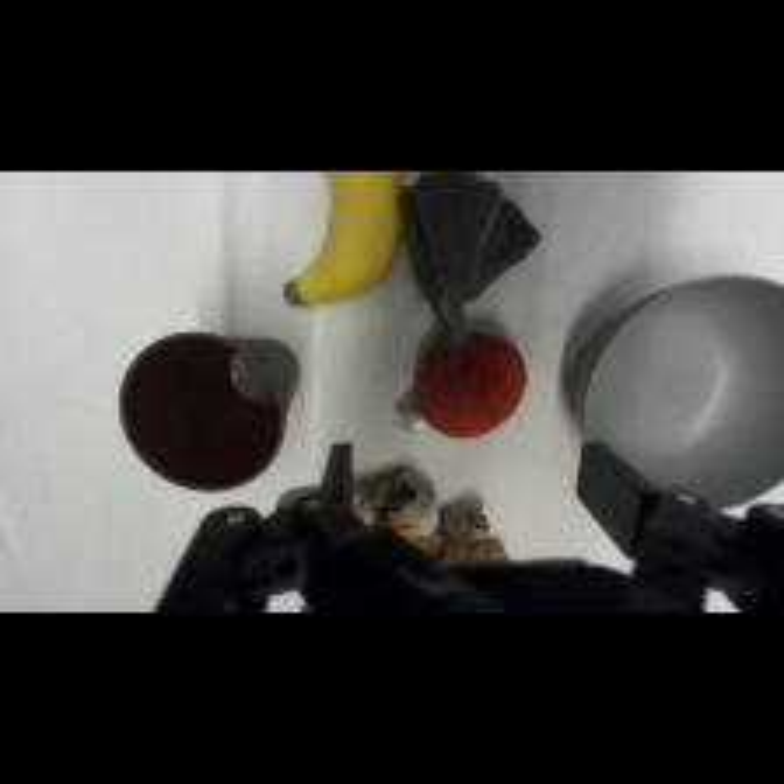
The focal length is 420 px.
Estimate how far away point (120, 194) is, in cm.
32.5
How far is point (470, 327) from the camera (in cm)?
34.7
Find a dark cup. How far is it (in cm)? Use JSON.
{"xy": [204, 411], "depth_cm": 31.1}
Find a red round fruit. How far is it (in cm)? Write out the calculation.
Location: (470, 393)
Edge pixels: (418, 385), (526, 385)
Span in the image = 526 − 418 = 108 px
Real span ≈ 8.0 cm
Distance from the camera = focal length × real span ÷ span in the image = 420 × 8.0 ÷ 108 = 31.1 cm
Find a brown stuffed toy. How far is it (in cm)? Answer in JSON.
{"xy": [400, 505], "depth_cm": 33.8}
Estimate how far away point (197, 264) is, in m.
0.336
